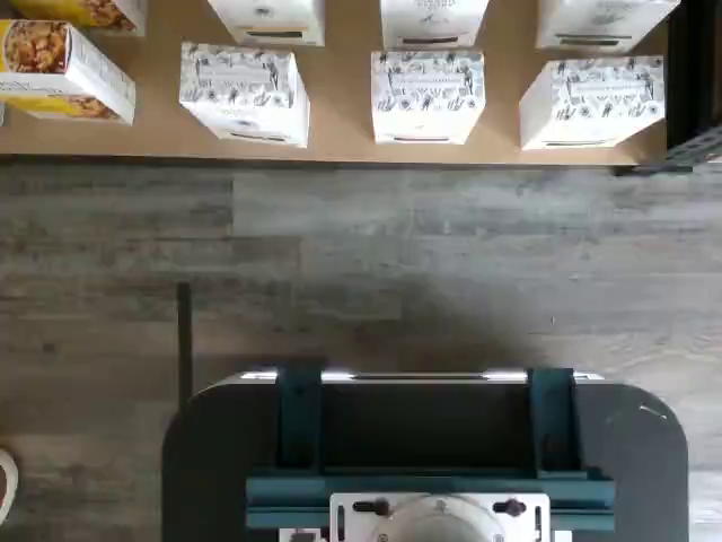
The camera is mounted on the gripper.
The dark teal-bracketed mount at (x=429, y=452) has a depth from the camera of 640 millimeters.
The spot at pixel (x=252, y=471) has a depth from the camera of 650 millimeters.
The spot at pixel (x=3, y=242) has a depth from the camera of 1010 millimeters.
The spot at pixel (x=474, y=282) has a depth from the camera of 993 millimeters.
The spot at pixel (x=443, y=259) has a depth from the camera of 995 millimeters.
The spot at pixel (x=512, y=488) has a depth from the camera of 586 millimeters.
